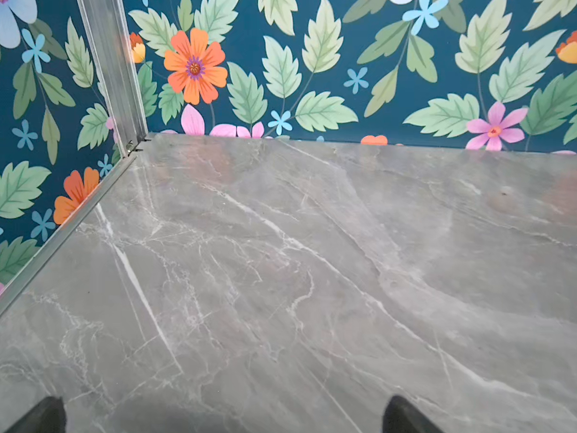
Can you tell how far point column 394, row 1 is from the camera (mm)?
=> 378 mm.
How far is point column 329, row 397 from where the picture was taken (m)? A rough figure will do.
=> 0.19 m.
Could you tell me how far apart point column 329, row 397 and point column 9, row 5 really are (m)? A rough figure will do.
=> 0.40 m.
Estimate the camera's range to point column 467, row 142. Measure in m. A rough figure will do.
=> 0.45 m.
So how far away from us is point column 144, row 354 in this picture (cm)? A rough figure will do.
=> 20 cm.
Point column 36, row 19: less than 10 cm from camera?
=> Nope.
